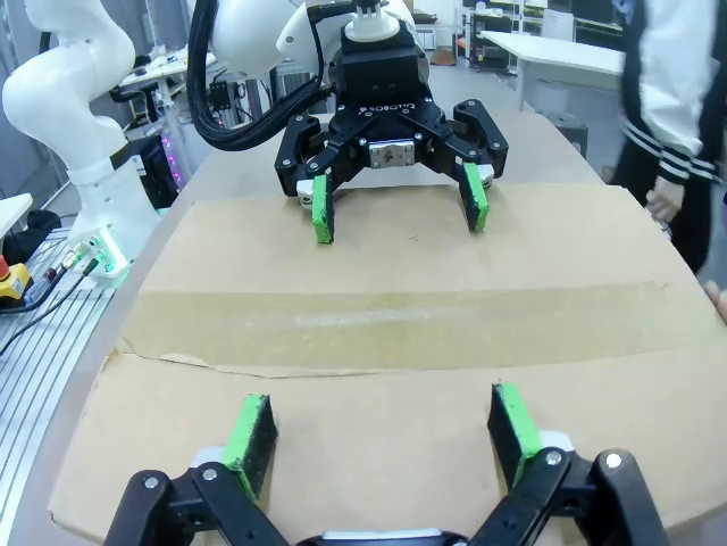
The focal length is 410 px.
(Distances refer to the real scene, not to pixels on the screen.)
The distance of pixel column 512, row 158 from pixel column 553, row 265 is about 38.4 cm.
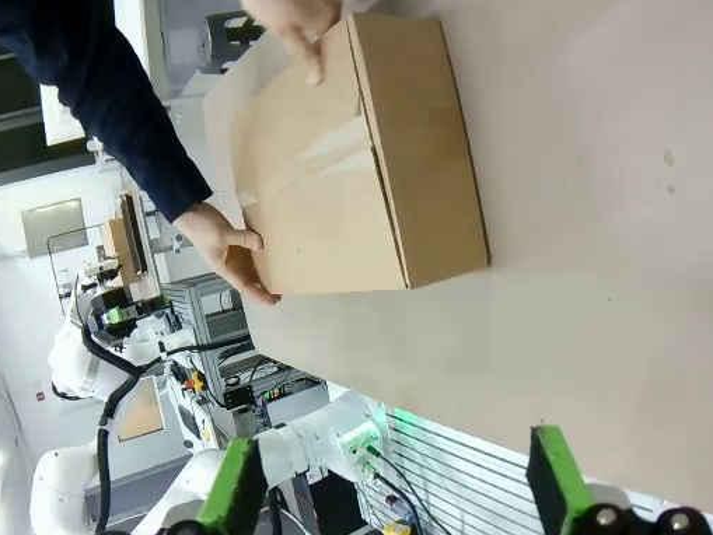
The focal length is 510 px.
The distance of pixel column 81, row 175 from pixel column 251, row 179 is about 559.6 cm.
